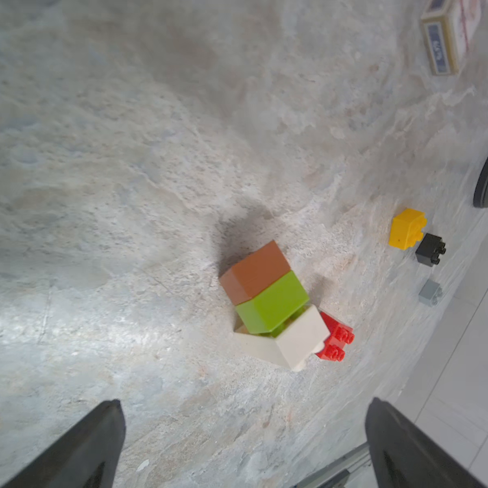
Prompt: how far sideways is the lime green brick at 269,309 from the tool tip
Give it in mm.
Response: 12 millimetres right.

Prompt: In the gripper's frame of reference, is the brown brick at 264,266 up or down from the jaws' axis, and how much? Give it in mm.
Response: 17 millimetres up.

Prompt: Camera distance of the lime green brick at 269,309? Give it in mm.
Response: 143 millimetres.

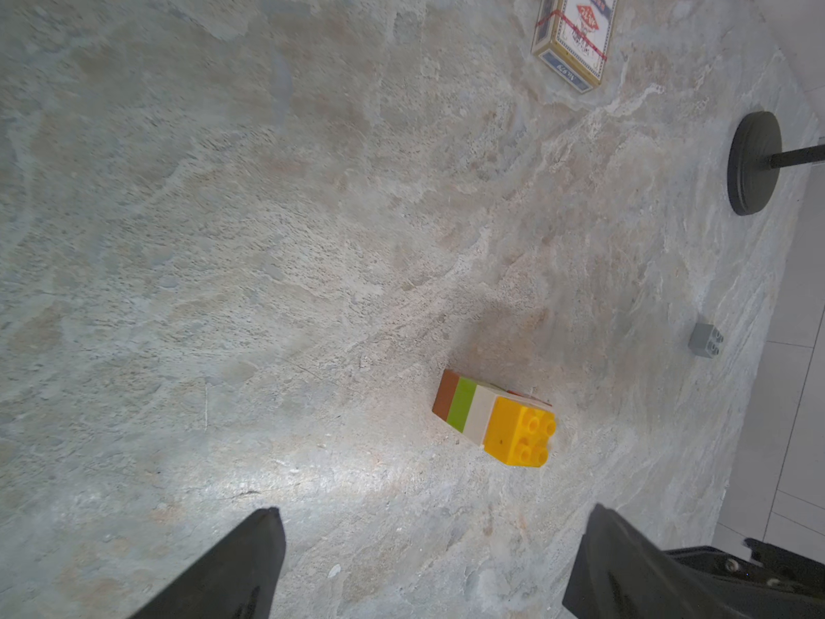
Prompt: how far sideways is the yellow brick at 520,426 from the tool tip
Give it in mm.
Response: 45 millimetres right.

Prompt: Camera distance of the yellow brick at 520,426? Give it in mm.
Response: 185 millimetres.

